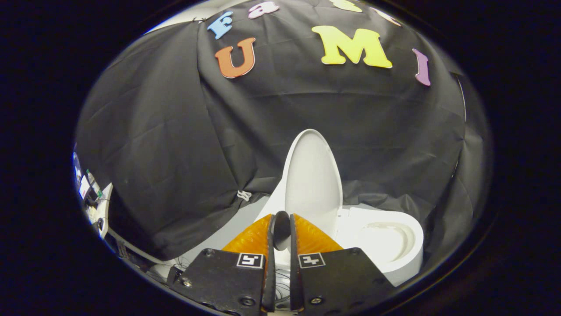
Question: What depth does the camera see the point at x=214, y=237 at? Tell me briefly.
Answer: The depth of the point at x=214, y=237 is 85.2 centimeters.

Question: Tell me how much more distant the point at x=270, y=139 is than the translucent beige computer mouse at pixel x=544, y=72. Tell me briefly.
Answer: I can't find the translucent beige computer mouse in this picture.

